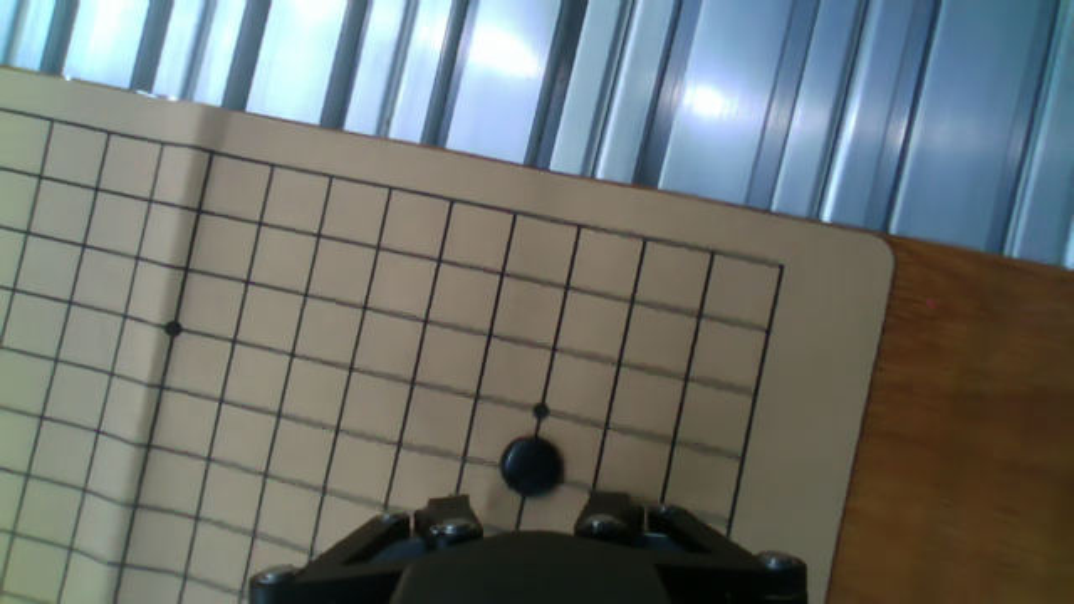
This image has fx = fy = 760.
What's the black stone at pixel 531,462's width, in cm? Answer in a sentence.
The estimated width of the black stone at pixel 531,462 is 2.2 cm.
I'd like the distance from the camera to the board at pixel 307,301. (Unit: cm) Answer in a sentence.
In camera coordinates, the board at pixel 307,301 has a depth of 28.2 cm.
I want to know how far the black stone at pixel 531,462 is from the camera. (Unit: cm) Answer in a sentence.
The camera is separated from the black stone at pixel 531,462 by 26.8 cm.
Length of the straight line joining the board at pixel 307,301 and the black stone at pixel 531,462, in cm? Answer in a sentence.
The distance of the board at pixel 307,301 from the black stone at pixel 531,462 is about 10.2 cm.
